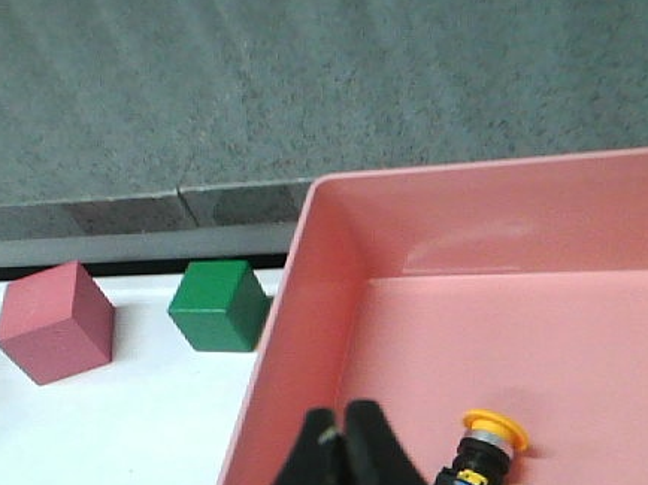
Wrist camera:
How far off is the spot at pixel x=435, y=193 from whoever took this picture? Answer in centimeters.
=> Looks like 47 centimeters.
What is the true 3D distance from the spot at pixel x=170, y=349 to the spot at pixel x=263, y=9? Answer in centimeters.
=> Approximately 34 centimeters.
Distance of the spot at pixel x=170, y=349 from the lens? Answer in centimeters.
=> Close to 56 centimeters.
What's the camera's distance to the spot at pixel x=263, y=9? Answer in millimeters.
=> Roughly 706 millimeters from the viewpoint.
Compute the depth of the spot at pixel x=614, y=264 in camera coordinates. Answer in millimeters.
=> About 485 millimeters.
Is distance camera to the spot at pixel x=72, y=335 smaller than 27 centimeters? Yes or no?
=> no
